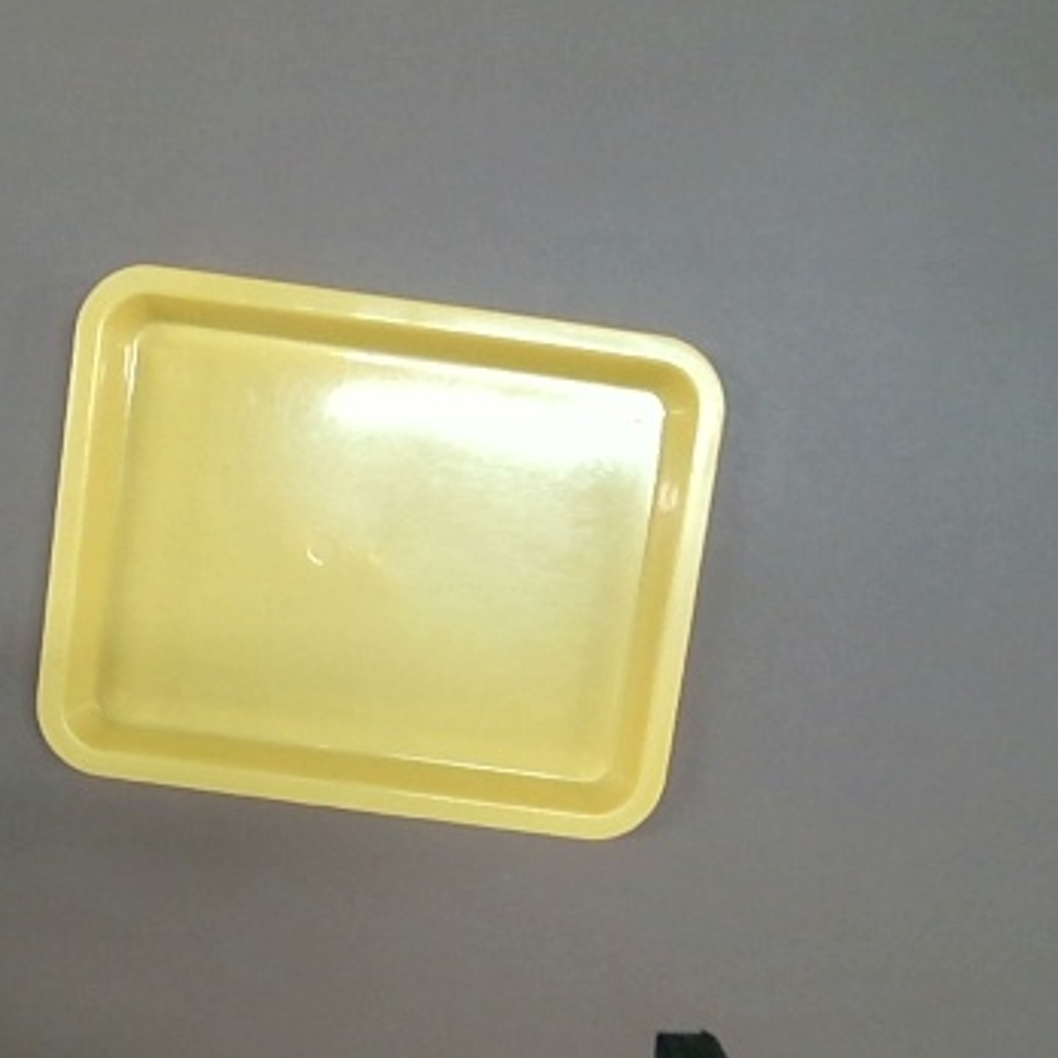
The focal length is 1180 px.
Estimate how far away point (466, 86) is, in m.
0.605
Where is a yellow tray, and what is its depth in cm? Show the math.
Location: (375, 548)
Opposite edges: (56, 511), (695, 597)
Size in the image = √((695 − 56)² + (597 − 511)²) = 645 px
Real size ≈ 33.2 cm
Distance from the camera = focal length × real size ÷ size in the image = 1180 × 33.2 ÷ 645 = 60.7 cm
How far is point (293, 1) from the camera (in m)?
0.601
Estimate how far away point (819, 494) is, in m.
0.626
